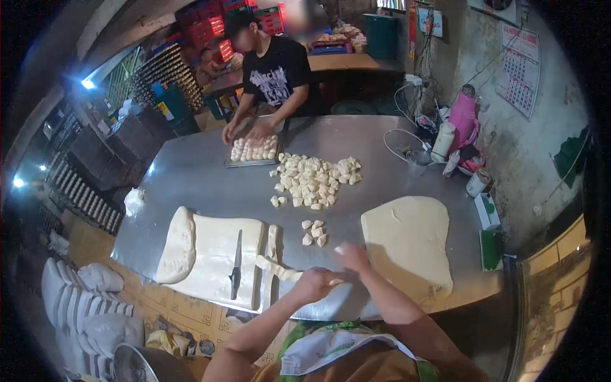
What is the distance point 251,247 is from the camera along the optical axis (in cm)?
76.0

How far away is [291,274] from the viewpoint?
674mm

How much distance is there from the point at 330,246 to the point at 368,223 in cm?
17.9

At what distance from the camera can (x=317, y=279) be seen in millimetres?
428

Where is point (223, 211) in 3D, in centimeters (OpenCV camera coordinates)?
(-38.9, 8.8, 94.1)

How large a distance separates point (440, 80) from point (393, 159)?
675mm

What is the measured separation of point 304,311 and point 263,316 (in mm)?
283

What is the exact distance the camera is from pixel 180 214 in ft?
2.89

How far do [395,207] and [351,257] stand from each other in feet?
1.06

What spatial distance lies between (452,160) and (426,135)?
1.131ft

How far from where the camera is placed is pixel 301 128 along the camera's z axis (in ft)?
4.37

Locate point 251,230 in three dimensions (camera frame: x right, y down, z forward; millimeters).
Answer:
(-205, 154, 812)

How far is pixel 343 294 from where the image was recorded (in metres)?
0.62

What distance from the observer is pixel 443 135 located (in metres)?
0.76

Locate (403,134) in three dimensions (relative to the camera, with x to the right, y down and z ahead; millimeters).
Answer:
(641, -370, 1053)

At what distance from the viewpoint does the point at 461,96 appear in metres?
0.73

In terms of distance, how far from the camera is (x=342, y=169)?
2.926ft
